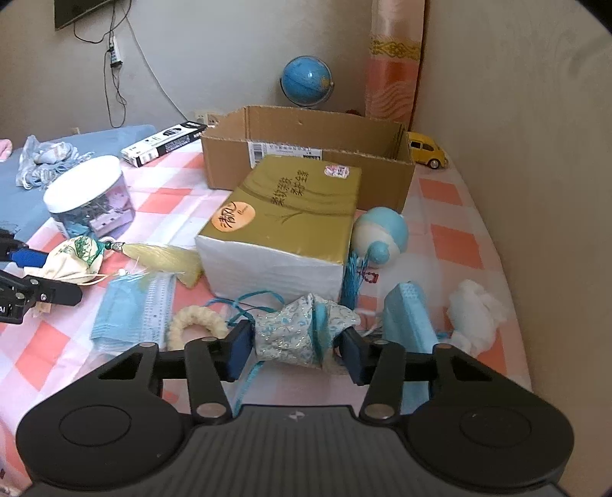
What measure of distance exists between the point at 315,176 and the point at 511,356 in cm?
21.9

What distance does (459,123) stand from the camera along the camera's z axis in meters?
0.40

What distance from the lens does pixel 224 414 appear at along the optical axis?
55 mm

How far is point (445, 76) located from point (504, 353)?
1.869ft

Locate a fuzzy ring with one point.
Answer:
(197, 325)

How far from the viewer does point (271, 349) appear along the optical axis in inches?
5.16

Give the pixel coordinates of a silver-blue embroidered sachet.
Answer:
(301, 328)

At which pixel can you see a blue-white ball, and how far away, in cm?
(380, 233), 21.0 cm

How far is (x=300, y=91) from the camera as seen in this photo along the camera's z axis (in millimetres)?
947

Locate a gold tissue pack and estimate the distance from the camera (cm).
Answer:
(283,221), 18.0 cm

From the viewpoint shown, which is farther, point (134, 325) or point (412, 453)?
point (134, 325)

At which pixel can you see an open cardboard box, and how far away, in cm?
[306, 152], 26.2 cm

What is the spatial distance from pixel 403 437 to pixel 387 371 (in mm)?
27

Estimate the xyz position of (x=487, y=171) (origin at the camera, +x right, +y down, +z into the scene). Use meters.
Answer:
(0.251, -0.119, 0.298)

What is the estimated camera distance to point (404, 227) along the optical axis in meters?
0.22

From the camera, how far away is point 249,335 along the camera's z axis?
0.413 feet

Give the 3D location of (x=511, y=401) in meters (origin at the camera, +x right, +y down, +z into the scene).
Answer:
(0.053, 0.034, 0.049)

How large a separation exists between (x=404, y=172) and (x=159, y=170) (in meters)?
0.34

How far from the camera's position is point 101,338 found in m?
0.14

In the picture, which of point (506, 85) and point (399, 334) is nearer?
point (399, 334)

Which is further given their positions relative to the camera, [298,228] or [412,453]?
[298,228]

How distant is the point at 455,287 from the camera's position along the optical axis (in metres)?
0.22
